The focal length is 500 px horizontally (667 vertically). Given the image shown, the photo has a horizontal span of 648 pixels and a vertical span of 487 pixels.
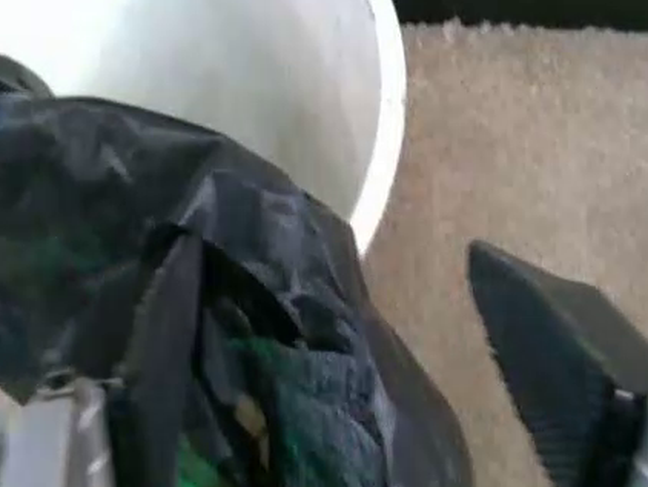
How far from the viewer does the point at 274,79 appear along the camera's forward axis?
0.394 metres

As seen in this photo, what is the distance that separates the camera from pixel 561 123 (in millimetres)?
560

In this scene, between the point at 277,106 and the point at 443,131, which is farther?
the point at 443,131

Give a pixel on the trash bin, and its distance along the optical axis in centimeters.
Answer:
(200,31), 37.9 centimeters

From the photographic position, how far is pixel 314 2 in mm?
323

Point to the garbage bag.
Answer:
(92, 215)

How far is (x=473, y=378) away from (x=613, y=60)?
323 millimetres

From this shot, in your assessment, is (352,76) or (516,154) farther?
(516,154)

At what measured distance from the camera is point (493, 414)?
45.7 cm

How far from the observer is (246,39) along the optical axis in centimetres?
38.0

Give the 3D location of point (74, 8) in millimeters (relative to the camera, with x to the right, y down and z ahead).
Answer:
(-171, -121, 327)

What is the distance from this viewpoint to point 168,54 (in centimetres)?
38.3

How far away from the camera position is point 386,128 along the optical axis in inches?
9.74

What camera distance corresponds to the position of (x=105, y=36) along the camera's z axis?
0.349 m

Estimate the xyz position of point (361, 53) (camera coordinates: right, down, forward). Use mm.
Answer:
(20, -81, 291)

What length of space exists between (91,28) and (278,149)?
168 millimetres

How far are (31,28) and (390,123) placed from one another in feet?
0.791

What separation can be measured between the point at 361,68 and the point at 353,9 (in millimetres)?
24

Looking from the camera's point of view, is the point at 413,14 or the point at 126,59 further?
the point at 413,14
